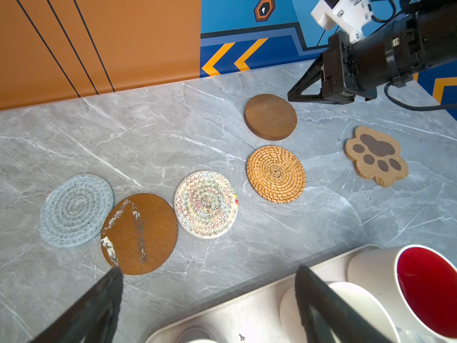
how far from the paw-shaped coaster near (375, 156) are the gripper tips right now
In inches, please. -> approximately 17.2 in
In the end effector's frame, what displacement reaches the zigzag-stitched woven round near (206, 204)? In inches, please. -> left 0.1 in / down 4.0 in / forward 7.6 in
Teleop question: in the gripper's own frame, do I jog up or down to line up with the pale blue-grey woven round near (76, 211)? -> down
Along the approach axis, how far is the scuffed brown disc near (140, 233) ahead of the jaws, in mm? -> approximately 153 mm
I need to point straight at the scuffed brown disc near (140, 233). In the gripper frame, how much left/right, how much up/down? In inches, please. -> left 3.9 in / down 4.7 in
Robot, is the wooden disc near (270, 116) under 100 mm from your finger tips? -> no
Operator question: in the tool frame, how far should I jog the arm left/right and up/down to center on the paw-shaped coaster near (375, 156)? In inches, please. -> right 12.9 in / down 2.4 in
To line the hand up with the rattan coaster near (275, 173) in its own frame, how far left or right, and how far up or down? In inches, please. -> right 4.8 in / down 3.0 in
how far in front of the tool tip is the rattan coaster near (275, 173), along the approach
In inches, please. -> approximately 9.6 in
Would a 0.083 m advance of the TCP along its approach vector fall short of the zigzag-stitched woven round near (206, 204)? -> yes
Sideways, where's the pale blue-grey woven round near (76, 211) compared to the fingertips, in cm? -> left 20.2 cm
